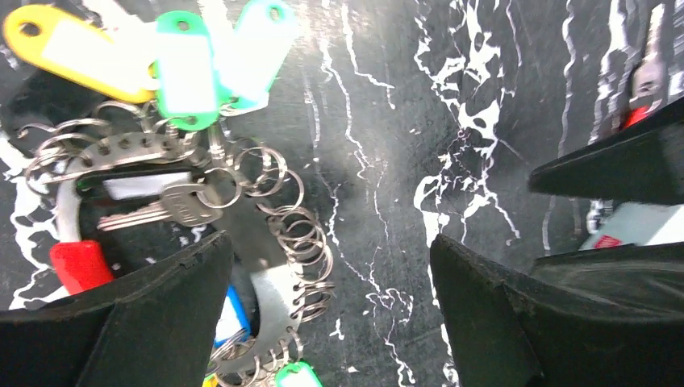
- From the camera's view, if a tape measure were pulled out from the red key at (81,268) to reach the gripper, which way would it extend, left or right?
- Right
- If the aim is to nudge the green key at (186,74) so it ends up further from the red key at (81,268), should the gripper contact the green key at (186,74) on its left or right side from the camera's perspective?
- Left
- With pixel columns counted from the left edge, is the centre column minus the yellow key at (51,38)'s column positive or negative?
- Positive
- Splitting the picture with one vertical line so the green key at (186,74) and the yellow key at (51,38) land on different sides, which side gets the yellow key at (51,38): right or left?
- Left
